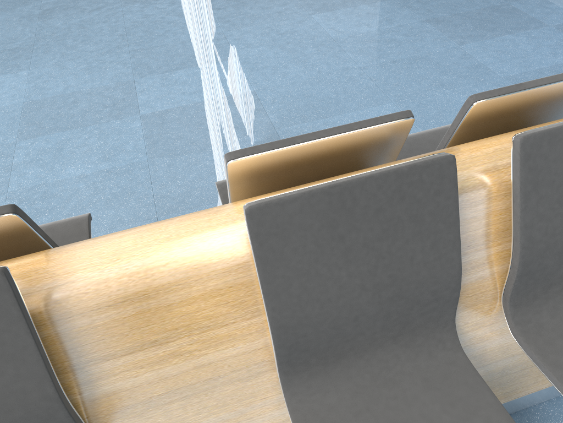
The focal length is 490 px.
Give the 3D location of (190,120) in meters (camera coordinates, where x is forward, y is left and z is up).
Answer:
(2.94, 0.55, 0.55)

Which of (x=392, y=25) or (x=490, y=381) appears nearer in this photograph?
(x=490, y=381)

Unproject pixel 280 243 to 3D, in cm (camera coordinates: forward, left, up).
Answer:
(105, 0, -7)

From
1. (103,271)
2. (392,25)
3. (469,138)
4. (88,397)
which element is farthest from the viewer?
(392,25)

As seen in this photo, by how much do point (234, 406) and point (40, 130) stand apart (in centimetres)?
241

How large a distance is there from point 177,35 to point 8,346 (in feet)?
11.0

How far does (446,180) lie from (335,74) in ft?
7.49

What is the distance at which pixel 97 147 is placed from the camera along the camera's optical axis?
9.20ft

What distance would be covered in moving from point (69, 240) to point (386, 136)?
3.70ft

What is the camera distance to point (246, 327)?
1185mm

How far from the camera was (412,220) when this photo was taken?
1114 millimetres

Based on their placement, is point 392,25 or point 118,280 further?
point 392,25

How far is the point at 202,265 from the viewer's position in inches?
43.3

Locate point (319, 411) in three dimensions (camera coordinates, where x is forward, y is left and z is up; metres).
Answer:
(1.21, -0.09, -0.49)

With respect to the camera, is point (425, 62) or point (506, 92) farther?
point (425, 62)

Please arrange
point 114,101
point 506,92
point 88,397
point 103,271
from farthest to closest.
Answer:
point 114,101 > point 506,92 > point 88,397 > point 103,271

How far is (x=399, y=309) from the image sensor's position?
1.20 meters

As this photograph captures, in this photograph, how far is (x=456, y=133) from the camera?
1.37m

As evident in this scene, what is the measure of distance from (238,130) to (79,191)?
926 mm

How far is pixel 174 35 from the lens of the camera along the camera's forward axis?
3.88m

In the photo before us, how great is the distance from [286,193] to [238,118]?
197 centimetres

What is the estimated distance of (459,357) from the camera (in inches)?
50.6

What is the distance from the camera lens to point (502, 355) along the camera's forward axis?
1445 millimetres
